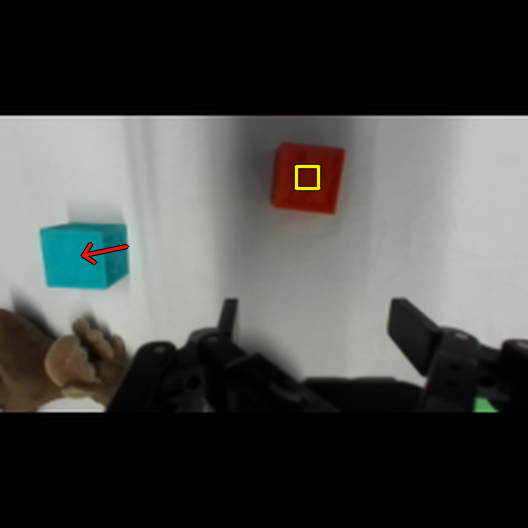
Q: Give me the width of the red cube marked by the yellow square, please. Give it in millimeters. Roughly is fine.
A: 58mm
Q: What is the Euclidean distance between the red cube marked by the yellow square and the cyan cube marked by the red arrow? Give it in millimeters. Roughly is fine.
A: 216mm
